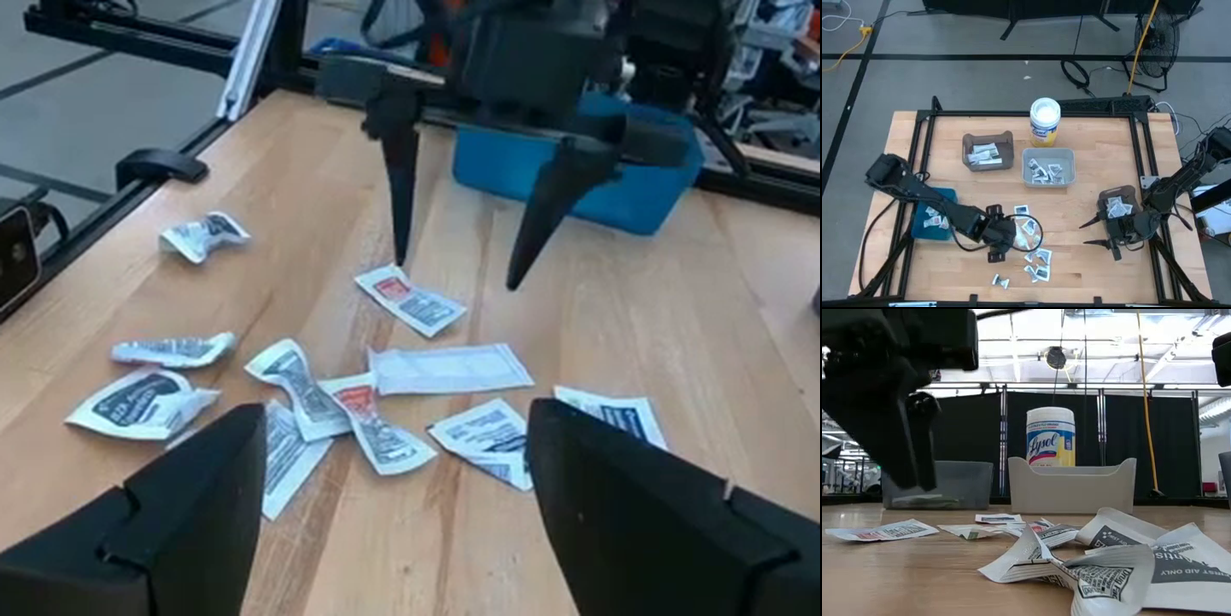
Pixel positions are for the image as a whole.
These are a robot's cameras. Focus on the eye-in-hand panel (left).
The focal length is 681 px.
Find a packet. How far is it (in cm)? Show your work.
Pixel: (412, 302)
Opposite edges: (361, 275), (451, 325)
Span in the image = sqrt((451 - 361)^2 + (325 - 275)^2) = 103 px
True span ≈ 6.3 cm
Depth = focal length * true span / span in the image = 681 * 6.3 / 103 = 41.7 cm
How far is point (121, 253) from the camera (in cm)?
39.6
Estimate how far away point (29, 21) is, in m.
0.699
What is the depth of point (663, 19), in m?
0.561
